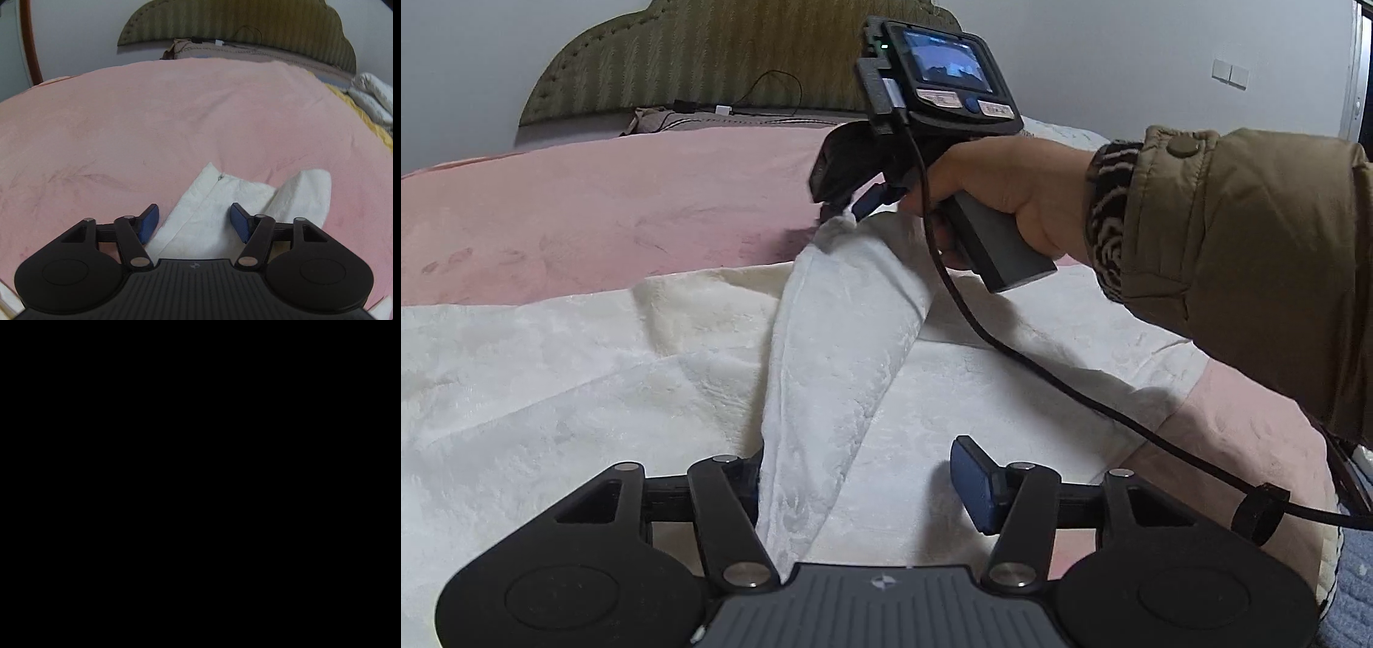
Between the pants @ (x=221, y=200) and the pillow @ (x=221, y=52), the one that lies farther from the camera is the pillow.
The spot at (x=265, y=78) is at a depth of 38.9 centimetres.
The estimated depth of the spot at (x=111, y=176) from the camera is 18.2 centimetres.
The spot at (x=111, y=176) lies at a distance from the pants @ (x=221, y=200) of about 11.7 centimetres.
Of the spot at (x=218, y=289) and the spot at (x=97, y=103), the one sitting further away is the spot at (x=97, y=103).
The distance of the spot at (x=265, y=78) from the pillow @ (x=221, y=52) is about 57.2 centimetres.
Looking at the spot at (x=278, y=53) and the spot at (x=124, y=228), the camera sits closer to the spot at (x=124, y=228).
